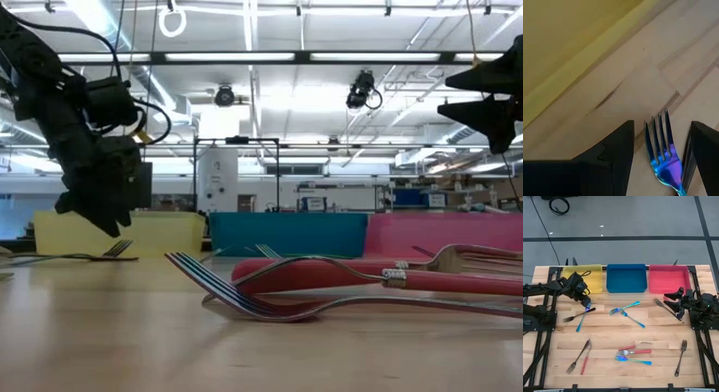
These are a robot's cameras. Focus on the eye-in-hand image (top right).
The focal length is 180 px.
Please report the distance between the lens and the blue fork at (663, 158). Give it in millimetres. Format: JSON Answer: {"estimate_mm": 140}
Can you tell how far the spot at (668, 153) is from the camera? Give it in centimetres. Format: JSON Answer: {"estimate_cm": 14.1}
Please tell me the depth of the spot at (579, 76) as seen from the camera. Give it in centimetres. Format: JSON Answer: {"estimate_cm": 13.2}
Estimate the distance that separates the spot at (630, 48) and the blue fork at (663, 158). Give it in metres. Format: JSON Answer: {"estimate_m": 0.094}
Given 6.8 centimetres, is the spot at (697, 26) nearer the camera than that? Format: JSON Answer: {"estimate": false}
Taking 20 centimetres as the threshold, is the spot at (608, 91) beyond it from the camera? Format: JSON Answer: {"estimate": false}
